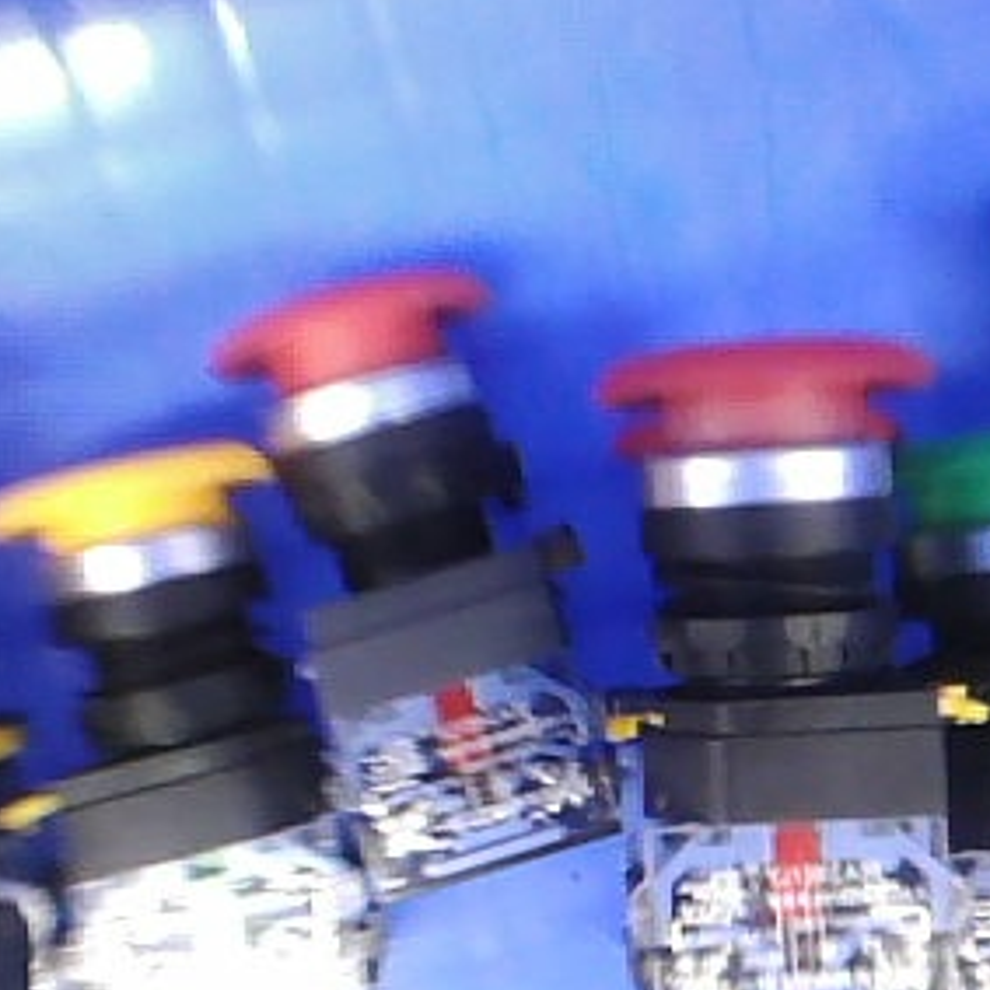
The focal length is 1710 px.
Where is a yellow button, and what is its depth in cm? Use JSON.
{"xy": [131, 498], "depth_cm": 21.2}
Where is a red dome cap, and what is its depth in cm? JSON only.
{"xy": [372, 323], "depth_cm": 21.5}
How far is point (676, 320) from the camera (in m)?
0.246
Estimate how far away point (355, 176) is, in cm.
24.6
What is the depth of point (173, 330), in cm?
24.4
